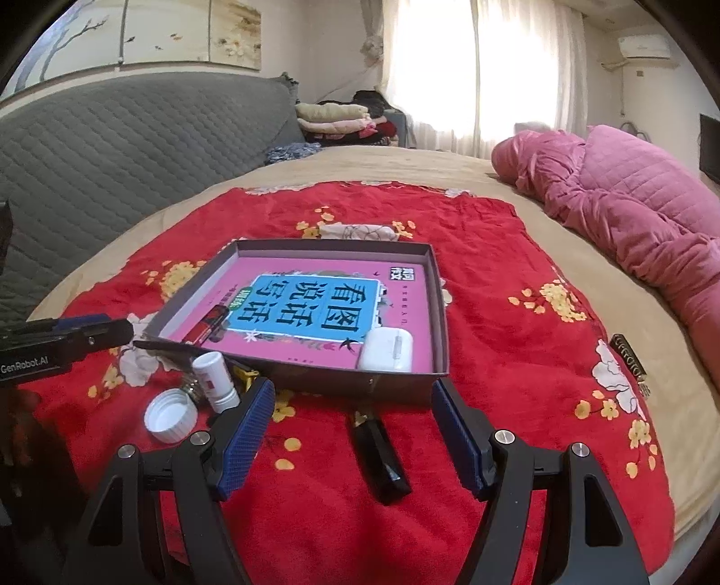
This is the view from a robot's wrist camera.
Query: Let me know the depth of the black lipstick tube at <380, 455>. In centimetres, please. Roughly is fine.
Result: The depth is 17 cm.
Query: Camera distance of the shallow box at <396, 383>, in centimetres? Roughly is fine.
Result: Approximately 20 cm.
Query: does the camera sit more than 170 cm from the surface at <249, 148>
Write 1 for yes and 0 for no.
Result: 0
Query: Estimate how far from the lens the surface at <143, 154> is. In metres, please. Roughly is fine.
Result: Close to 0.61 m.
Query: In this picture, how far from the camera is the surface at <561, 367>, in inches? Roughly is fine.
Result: Estimated at 9 in.
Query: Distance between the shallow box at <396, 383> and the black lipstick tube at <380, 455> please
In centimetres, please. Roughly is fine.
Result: My estimate is 6 cm.
